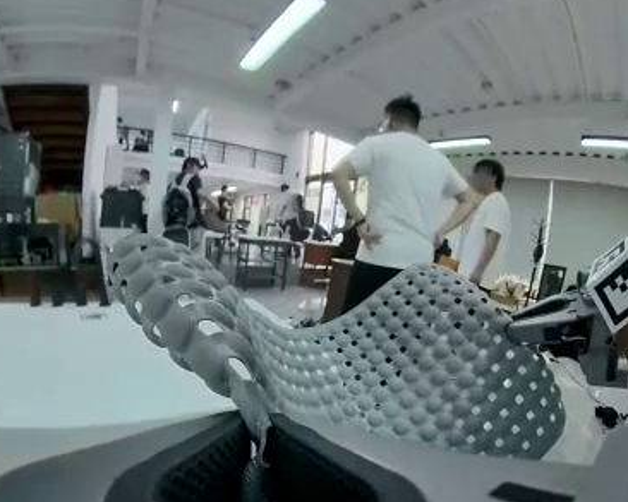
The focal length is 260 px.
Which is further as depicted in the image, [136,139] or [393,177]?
[136,139]

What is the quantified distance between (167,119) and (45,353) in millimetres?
3131

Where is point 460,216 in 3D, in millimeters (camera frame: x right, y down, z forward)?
(735, -181, 1282)

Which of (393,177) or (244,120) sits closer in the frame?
(393,177)

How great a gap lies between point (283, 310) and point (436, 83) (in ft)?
10.518

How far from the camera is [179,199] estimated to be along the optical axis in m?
2.322

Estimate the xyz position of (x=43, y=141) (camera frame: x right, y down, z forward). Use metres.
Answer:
(-3.722, -1.796, 2.405)

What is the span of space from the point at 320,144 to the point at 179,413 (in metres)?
5.851

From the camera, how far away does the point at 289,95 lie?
3.212m

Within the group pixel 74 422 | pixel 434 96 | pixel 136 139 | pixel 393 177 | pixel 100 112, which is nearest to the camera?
pixel 74 422

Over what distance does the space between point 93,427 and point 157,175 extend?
310.4 centimetres

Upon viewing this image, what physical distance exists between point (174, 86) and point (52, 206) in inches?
80.40

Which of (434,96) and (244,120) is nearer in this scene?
(434,96)

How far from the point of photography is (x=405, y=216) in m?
1.154

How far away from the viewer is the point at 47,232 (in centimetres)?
174.2

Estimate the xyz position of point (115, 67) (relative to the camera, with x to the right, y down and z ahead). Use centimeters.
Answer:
(-208.9, -222.3, 214.5)

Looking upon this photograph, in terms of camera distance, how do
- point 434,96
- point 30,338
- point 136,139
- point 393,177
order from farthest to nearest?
point 136,139 → point 434,96 → point 393,177 → point 30,338

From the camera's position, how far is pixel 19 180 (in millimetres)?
1821

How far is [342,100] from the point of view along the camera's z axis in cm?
359.8

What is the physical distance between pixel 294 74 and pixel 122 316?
329.7 centimetres

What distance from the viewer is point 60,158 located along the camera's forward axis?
2680 mm

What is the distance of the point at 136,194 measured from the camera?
2.737 metres

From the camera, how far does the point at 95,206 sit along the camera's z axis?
263.6cm
